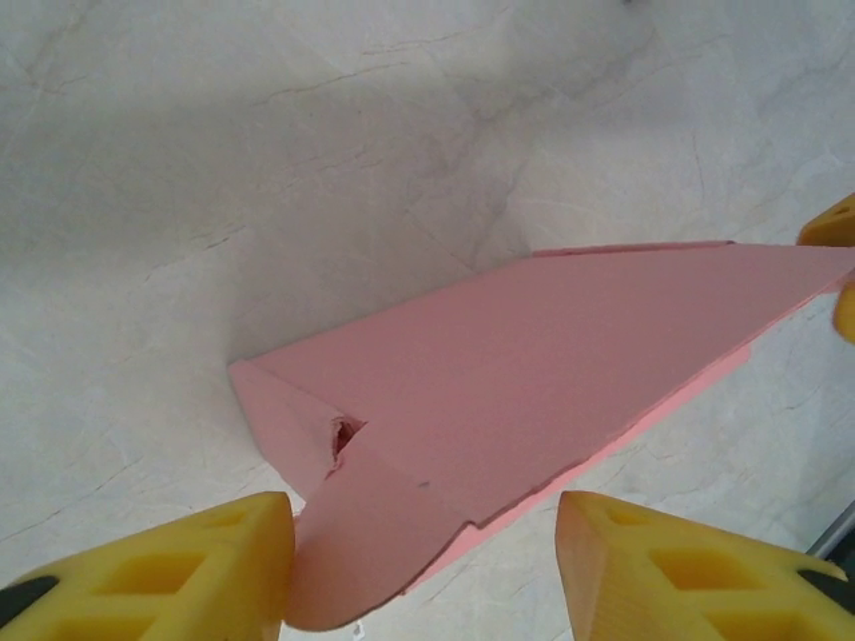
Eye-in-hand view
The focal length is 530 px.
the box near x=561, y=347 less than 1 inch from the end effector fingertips Nope.
